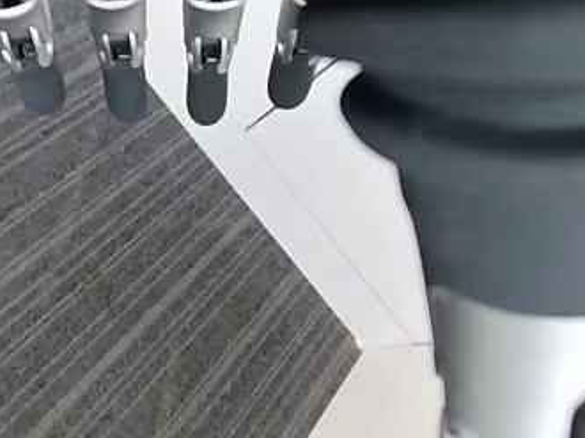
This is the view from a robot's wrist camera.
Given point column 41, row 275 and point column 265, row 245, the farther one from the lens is point column 265, row 245.
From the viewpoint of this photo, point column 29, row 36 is 13 cm away.
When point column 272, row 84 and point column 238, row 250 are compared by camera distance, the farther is point column 238, row 250.
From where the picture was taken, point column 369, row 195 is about 67 cm away.
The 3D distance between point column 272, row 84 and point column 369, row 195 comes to 52 cm.
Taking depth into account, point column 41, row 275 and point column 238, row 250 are 27 cm apart.
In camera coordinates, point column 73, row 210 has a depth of 63 cm.
